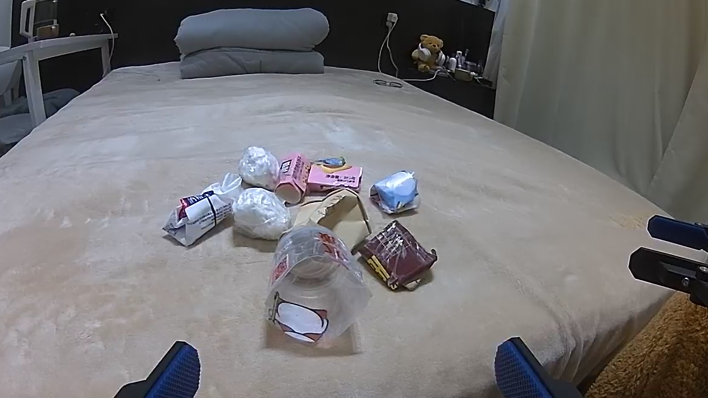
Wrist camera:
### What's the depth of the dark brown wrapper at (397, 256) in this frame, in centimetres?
34 centimetres.

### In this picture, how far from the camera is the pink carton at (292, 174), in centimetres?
42 centimetres.

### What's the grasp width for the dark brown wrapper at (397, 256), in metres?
0.06 metres.

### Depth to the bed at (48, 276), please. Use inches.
10 inches.

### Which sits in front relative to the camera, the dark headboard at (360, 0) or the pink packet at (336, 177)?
The pink packet.

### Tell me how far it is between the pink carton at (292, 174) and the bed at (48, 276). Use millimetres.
287 millimetres.

